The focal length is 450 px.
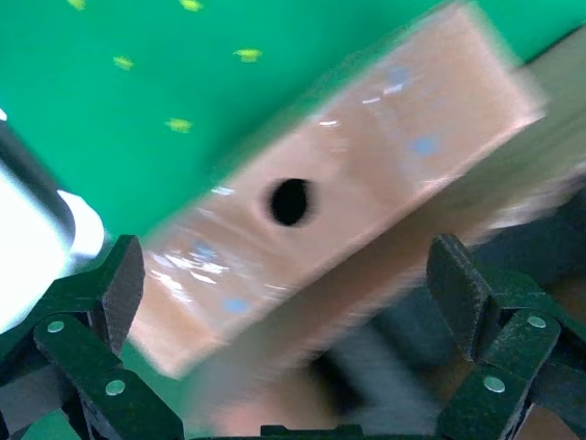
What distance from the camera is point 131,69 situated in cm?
37.4

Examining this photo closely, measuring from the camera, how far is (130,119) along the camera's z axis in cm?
38.9

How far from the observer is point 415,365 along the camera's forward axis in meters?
0.47

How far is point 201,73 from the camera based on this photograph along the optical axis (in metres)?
0.38

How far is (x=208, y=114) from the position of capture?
389 mm

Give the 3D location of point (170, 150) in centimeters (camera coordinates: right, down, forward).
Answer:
(-11.0, -6.2, 39.9)

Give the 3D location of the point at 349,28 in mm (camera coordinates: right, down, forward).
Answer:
(45, -154, 370)

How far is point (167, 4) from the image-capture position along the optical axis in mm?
358

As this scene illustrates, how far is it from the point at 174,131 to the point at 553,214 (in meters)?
0.34

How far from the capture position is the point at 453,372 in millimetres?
476

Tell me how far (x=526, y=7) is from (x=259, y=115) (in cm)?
22.4

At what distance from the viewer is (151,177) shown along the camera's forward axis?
40.8 centimetres

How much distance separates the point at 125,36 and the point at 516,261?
1.325 ft

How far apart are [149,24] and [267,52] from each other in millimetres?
100
